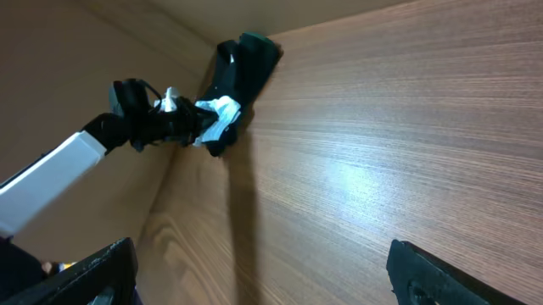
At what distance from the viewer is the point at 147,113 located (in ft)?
1.785

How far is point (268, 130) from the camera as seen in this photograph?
0.589m

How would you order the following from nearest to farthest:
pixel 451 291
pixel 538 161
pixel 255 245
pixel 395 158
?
pixel 451 291
pixel 538 161
pixel 395 158
pixel 255 245

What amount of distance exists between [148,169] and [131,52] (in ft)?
1.164

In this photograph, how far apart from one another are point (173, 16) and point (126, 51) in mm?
174

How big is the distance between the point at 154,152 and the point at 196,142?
244mm

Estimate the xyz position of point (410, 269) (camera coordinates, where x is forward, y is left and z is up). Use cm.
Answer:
(8.2, -4.3, -3.6)

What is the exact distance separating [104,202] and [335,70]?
752mm

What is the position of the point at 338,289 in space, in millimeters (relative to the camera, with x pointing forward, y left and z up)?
(368, -94, -185)

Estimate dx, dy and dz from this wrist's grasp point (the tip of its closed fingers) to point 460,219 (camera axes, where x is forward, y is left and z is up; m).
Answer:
(0.203, -0.209, -0.039)

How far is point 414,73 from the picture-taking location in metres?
0.392

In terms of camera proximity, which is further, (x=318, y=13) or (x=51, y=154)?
(x=318, y=13)

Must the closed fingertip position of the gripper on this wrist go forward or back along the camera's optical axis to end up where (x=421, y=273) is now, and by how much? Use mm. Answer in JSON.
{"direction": "back", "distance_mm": 18}

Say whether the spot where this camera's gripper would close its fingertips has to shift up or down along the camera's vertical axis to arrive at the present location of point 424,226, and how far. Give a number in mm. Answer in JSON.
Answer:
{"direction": "down", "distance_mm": 53}

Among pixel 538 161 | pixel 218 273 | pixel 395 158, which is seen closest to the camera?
pixel 538 161

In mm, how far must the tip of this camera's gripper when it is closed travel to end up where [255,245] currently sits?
433

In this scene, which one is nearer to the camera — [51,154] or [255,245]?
[51,154]

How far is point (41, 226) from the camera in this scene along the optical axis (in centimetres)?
74.2

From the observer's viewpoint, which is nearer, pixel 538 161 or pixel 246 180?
pixel 538 161

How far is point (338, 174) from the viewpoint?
1.405ft

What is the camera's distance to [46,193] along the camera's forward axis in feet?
1.287

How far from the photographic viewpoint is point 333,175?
17.09 inches

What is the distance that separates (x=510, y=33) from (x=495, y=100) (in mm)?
86

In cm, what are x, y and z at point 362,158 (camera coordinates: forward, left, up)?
(40.7, -13.9, -1.1)

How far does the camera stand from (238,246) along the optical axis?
535 millimetres

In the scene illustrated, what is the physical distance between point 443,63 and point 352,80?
13.7 centimetres

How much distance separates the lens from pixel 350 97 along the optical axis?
1.507 feet
